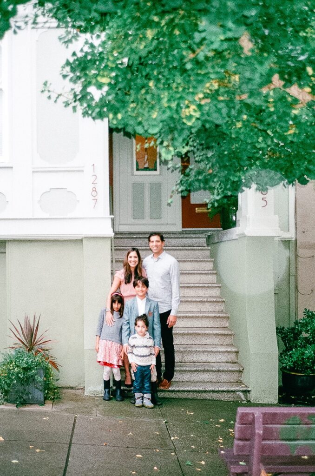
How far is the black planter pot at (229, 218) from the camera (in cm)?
918.8
